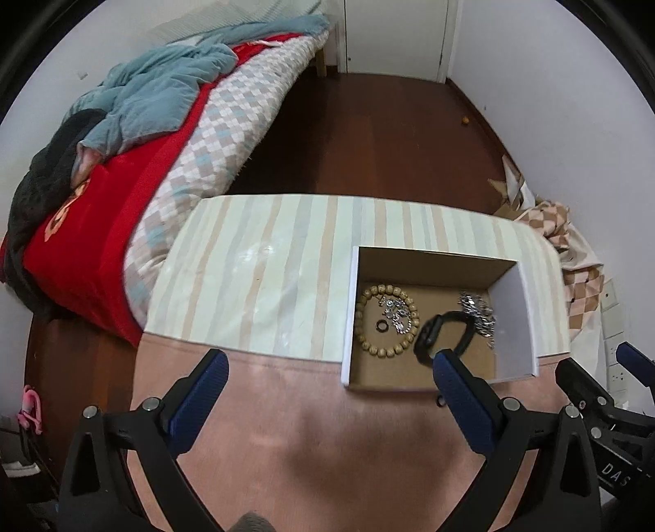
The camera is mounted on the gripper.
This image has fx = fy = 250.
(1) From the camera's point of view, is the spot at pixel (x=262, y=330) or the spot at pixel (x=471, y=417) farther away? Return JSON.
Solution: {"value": "spot at pixel (x=262, y=330)"}
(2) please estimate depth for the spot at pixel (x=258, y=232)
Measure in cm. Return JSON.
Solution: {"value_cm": 32.2}
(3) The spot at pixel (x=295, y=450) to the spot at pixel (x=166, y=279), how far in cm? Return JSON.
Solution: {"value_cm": 27.5}
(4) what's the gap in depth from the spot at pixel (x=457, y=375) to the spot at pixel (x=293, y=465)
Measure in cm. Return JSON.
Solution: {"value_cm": 11.3}
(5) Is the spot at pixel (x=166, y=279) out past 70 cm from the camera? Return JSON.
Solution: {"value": false}
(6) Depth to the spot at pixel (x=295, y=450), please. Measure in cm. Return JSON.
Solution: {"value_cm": 20.8}
